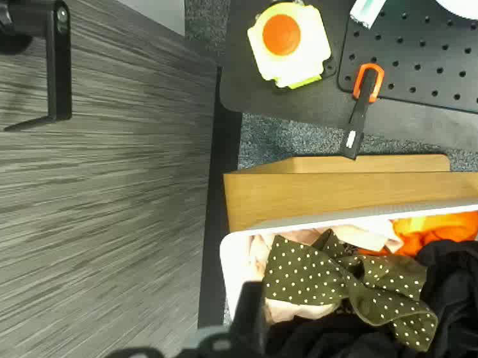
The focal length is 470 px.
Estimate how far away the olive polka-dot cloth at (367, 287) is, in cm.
60.7
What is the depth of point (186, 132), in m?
1.046
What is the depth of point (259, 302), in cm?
13.9
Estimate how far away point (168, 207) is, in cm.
100.2
